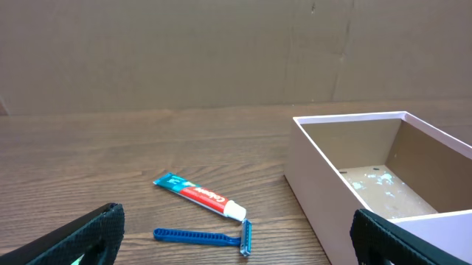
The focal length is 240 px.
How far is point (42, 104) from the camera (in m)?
0.554
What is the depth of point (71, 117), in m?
0.553
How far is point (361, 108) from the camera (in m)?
0.628
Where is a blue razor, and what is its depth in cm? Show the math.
Position in the image: (164, 235)
Edge pixels: (155, 238), (251, 238)
Span in the image = 251 - 155 = 96 px
Physical span ≈ 11.0 cm
Depth = focal length × physical span / span in the image = 240 × 11.0 / 96 = 27.5 cm
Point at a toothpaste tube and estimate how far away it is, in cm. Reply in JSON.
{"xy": [190, 191], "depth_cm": 32.8}
